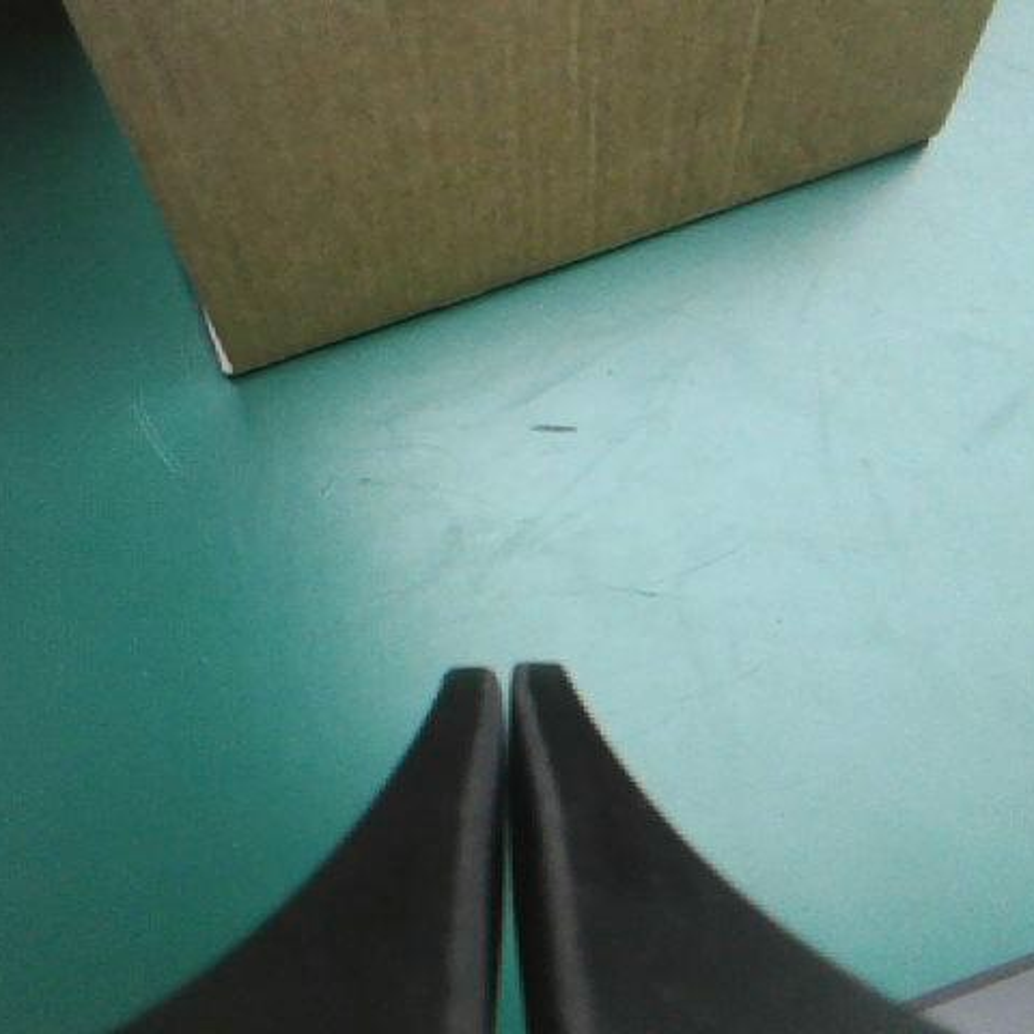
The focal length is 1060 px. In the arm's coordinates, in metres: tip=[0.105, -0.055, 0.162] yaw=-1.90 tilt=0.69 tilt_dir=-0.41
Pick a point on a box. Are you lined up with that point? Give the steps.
Box: at (367, 162)
Going straight down, the gripper lands at: (481, 776)
Offset right in the image ≈ -0.020 m
Offset up in the image ≈ 0.102 m
Image right, in the arm's axes = (cos(yaw), sin(yaw)) = (cos(-1.90), sin(-1.90)) = (-0.323, -0.946)
Image up, in the arm's axes = (-sin(yaw), cos(yaw)) = (0.946, -0.323)
Move = offset right × image right + offset up × image up = -0.020 × (-0.323, -0.946) + 0.102 × (0.946, -0.323) = (0.103, -0.014) m
Target = tip + move = (0.105, -0.055) + (0.103, -0.014) = (0.208, -0.069) m
Distance to move = √(0.103² + (-0.014)²) = 0.104 m
Lined up (within 0.02 m)? 0.104 ≥ 0.02, so no
